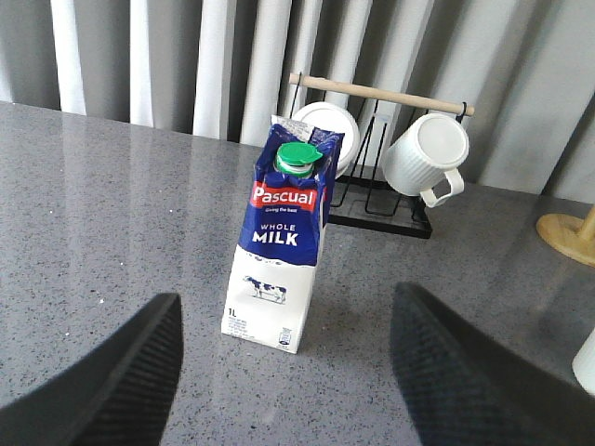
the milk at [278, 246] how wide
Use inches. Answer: 2.5 inches.
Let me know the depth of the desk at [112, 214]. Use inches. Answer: 22.2 inches.
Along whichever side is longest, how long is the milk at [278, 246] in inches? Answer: 8.1 inches.
